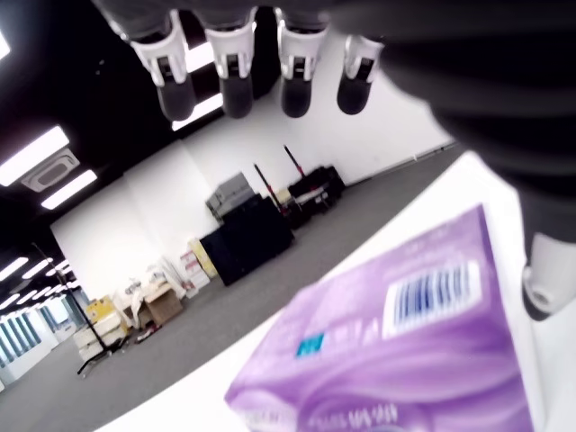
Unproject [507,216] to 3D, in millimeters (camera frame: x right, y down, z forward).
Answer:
(202, -1, 297)

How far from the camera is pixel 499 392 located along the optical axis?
10.4 cm

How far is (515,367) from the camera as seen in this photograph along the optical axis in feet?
0.328

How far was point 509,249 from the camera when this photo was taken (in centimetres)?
24.2

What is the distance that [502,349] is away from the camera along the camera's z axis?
0.100 m

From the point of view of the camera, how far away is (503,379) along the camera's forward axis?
0.103m

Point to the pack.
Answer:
(405, 342)

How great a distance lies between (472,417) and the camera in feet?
0.362

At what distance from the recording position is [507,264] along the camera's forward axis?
0.228 meters

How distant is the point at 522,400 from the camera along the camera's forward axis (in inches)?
3.99
